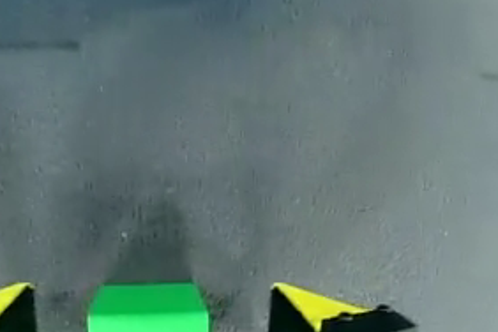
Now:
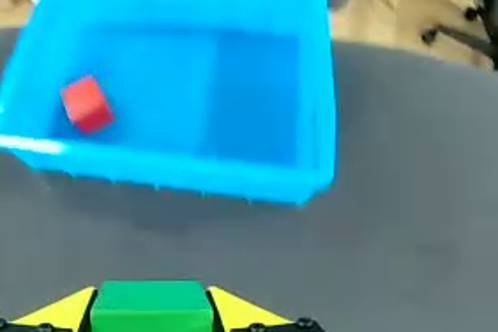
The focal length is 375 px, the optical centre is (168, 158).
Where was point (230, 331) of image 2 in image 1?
on the gripper
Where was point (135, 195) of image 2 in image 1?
out of view
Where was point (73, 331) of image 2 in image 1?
on the gripper
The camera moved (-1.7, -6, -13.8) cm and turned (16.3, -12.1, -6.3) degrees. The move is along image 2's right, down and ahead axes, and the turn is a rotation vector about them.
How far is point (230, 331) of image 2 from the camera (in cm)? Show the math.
Same point in image 1: it moves with the camera, so can't triangulate
Estimated depth ≈ 8.8 cm
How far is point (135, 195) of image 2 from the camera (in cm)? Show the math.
Same point in image 1: out of view, so can't triangulate
Estimated depth ≈ 27.8 cm
